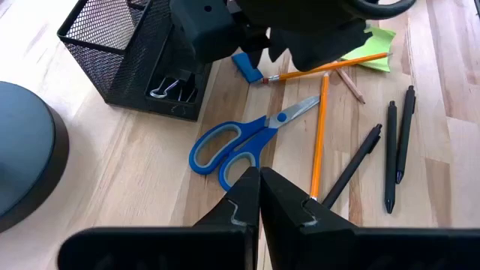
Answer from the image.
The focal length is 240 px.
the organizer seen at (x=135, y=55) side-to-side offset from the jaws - Left: 10.4 centimetres.
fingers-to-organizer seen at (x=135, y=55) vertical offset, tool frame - Up: 5.0 centimetres.
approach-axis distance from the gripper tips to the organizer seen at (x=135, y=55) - 12.7 centimetres.
